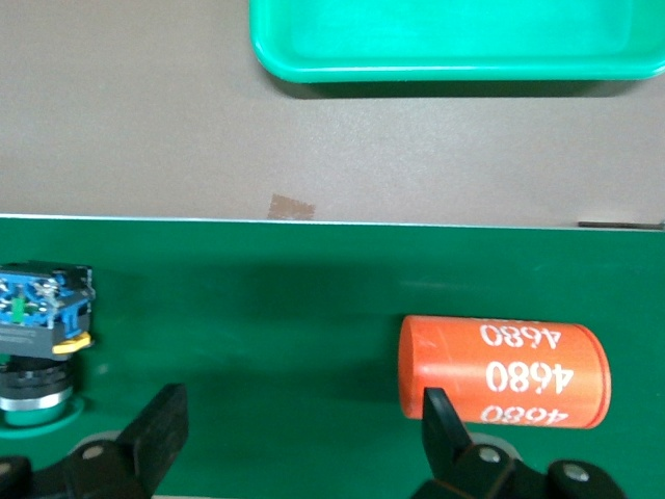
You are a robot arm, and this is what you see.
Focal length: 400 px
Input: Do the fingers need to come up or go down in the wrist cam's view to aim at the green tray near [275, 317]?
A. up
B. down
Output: A. up
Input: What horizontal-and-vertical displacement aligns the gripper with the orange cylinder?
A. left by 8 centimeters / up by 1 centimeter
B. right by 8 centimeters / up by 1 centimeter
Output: B. right by 8 centimeters / up by 1 centimeter
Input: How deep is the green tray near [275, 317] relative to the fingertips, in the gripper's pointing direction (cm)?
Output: 4 centimeters.
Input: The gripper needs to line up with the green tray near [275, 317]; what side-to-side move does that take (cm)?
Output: Left by 2 centimeters.
